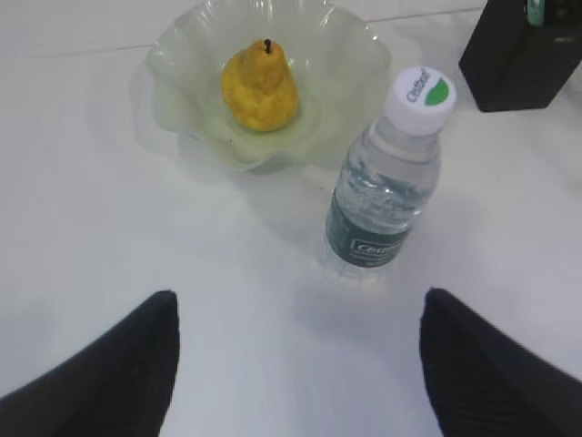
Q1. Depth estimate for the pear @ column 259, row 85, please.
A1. 37.4 cm

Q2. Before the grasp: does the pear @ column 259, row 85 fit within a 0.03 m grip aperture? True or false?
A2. false

